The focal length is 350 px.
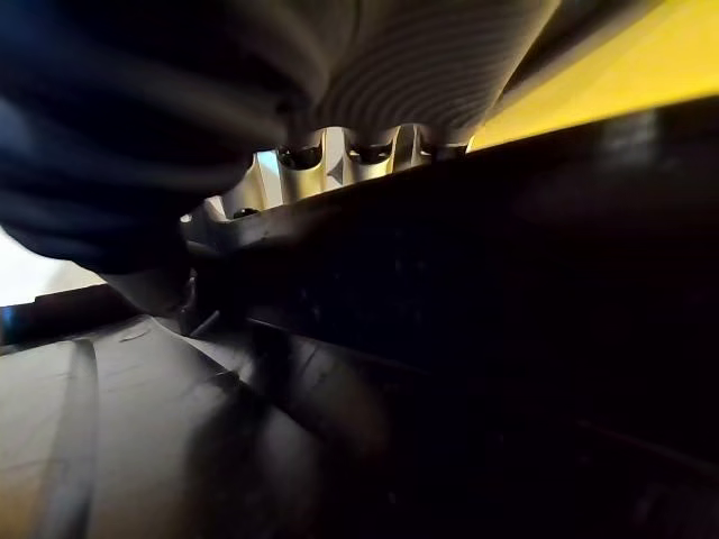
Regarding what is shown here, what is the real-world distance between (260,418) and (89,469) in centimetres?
3.6

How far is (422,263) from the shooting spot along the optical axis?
6.4 centimetres

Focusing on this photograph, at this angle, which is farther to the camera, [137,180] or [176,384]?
[176,384]

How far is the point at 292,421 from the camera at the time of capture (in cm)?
7.5

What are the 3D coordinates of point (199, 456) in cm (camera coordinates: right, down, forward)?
(-2.9, 3.4, 7.1)

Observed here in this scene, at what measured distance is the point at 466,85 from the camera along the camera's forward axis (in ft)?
0.211

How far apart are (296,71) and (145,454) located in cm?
8.0

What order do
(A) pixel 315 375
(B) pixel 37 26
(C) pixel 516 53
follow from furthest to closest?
(A) pixel 315 375
(C) pixel 516 53
(B) pixel 37 26

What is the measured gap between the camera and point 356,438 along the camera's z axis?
0.226 ft

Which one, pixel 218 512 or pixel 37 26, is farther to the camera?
pixel 218 512

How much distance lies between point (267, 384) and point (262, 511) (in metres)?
0.031

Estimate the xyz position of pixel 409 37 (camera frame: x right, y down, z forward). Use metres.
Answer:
(0.010, -0.037, 0.053)

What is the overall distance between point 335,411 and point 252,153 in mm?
53

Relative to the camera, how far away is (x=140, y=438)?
0.081 m

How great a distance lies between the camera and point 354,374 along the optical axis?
80mm

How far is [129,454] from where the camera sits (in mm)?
78

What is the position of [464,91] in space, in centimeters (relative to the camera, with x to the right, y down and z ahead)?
(2.2, -3.6, 6.5)

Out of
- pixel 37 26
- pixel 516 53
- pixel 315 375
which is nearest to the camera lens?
pixel 37 26

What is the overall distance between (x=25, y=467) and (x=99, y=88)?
0.081m

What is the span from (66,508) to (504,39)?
0.112 meters

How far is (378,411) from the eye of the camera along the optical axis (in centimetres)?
7.1

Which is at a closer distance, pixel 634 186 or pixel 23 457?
pixel 634 186

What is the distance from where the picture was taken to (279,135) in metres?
0.060
